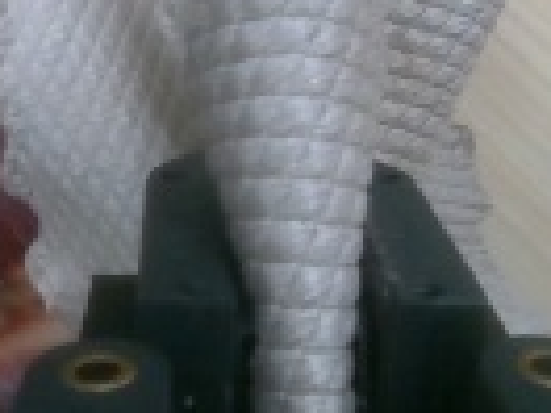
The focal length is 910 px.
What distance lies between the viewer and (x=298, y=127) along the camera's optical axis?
0.08 meters

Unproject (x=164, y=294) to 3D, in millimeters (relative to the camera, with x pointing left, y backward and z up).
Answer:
(9, -75, -7)

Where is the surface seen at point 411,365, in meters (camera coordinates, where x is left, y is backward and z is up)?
(-0.011, -0.077, -0.013)

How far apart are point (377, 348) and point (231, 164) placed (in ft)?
0.07

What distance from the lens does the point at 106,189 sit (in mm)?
109

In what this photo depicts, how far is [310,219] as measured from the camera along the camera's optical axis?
0.08 metres

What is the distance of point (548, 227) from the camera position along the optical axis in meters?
0.21

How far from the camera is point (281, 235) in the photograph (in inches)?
3.20

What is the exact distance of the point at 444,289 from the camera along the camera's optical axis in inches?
3.06

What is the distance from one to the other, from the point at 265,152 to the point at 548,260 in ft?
0.46

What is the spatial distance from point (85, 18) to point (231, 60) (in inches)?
1.16

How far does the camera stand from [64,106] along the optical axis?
0.10 meters

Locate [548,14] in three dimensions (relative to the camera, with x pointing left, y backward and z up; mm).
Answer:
(-71, -243, 50)

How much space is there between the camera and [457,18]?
0.11m

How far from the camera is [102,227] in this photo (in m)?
0.11

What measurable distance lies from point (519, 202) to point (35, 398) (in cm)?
16.5
